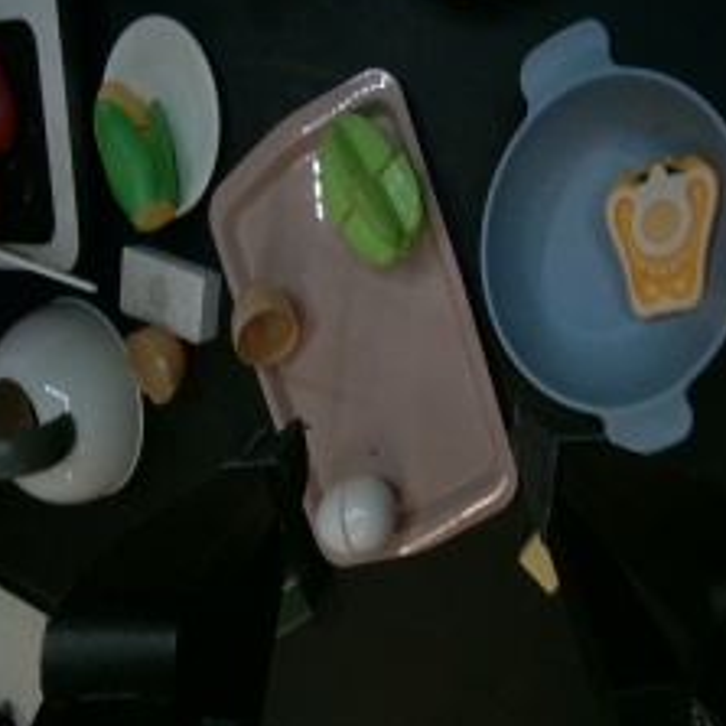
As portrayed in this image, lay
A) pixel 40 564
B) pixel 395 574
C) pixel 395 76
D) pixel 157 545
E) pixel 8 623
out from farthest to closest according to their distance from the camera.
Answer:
pixel 8 623 > pixel 40 564 > pixel 395 574 > pixel 395 76 > pixel 157 545

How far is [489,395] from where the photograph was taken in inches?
11.36

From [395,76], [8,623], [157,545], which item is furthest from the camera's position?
[8,623]

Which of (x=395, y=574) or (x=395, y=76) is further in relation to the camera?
(x=395, y=574)

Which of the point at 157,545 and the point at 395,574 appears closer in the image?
the point at 157,545

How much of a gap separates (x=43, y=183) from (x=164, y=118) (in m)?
0.096

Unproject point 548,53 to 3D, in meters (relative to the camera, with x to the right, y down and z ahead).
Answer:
(0.081, -0.102, 0.221)

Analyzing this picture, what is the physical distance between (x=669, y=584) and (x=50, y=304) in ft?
1.343

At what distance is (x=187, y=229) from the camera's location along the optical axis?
1.151 ft

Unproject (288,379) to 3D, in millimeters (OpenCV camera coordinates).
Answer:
(-49, 8, 343)

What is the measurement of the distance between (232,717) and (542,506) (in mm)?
80

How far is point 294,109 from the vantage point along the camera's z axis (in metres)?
0.308

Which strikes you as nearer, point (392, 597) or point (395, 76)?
point (395, 76)

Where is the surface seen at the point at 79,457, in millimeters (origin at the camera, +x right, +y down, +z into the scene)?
(-199, 50, 367)

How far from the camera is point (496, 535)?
308 millimetres

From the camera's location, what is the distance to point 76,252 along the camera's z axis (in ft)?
1.151

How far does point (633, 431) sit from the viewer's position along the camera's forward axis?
0.838 feet

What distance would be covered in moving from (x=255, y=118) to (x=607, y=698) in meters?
0.297

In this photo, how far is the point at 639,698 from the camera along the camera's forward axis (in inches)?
3.82

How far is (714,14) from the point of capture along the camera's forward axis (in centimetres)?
22.8

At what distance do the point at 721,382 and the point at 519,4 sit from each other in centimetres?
17.6

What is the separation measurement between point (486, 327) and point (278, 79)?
166 millimetres

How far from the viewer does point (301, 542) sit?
13.35 inches
